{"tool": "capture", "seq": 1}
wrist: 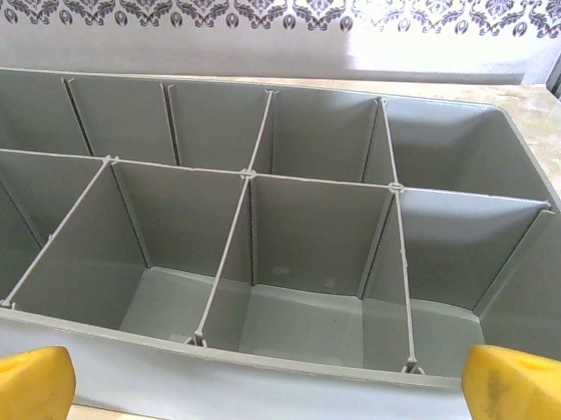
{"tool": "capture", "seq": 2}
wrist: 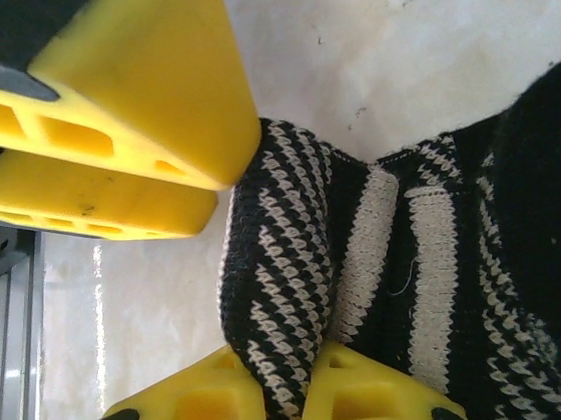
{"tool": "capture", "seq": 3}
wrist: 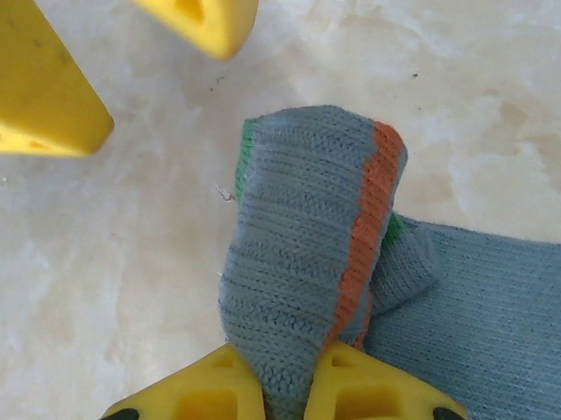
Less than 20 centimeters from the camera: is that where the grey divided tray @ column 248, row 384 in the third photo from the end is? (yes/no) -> yes
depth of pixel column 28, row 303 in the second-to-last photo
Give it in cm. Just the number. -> 21.9
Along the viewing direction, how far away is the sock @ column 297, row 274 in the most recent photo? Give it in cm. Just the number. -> 7.7
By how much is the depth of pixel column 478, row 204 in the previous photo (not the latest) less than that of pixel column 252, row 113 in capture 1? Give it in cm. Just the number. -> 13.4
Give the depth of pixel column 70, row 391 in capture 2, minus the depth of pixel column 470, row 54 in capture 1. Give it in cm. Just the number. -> -25.8
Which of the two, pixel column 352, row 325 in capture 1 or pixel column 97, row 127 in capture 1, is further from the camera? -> pixel column 97, row 127 in capture 1
